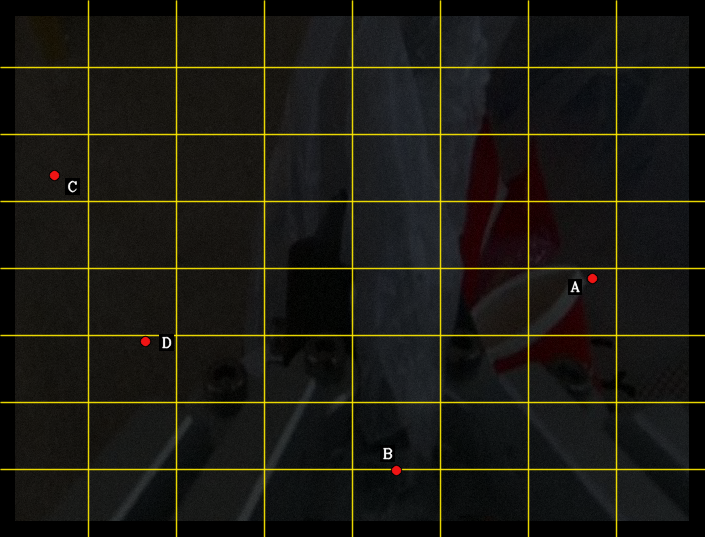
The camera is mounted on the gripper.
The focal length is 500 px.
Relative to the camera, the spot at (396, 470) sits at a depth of 10 centimeters.
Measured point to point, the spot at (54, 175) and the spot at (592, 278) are 44 centimeters apart.
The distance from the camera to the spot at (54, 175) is 44 centimeters.
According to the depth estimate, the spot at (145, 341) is 41 centimeters from the camera.
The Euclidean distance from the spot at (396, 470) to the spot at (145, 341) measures 36 centimeters.
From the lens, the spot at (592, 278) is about 25 centimeters away.
